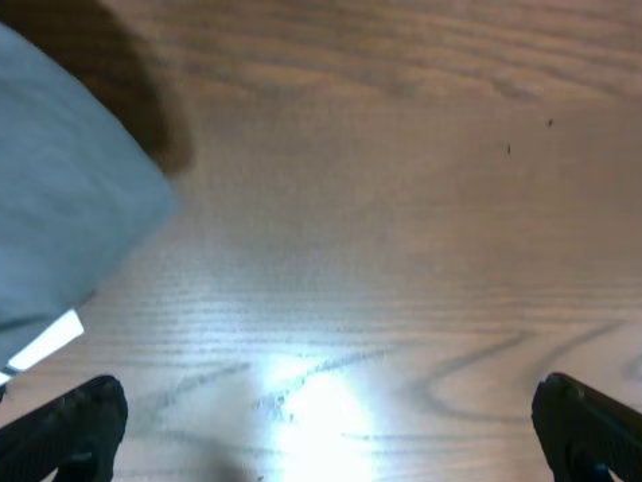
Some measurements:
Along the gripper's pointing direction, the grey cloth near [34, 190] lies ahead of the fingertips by 0.095 metres.
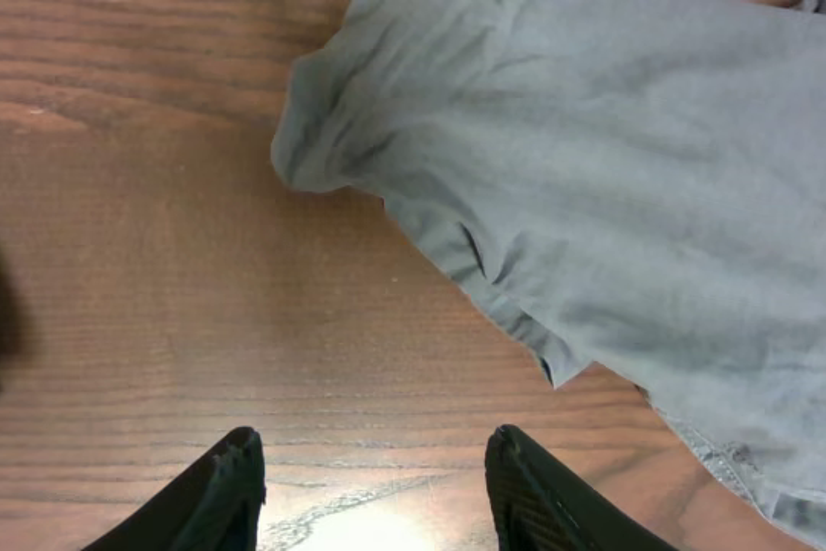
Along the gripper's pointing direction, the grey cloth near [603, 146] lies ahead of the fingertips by 0.203 metres.
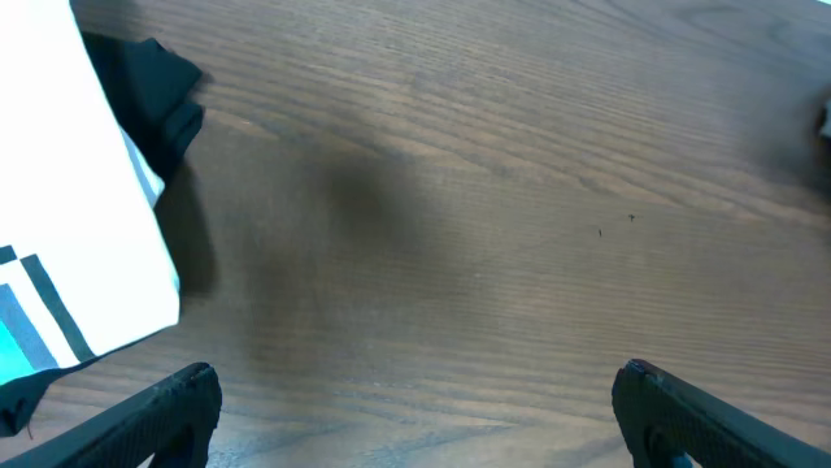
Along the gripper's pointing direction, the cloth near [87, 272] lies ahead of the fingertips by 0.079 metres.
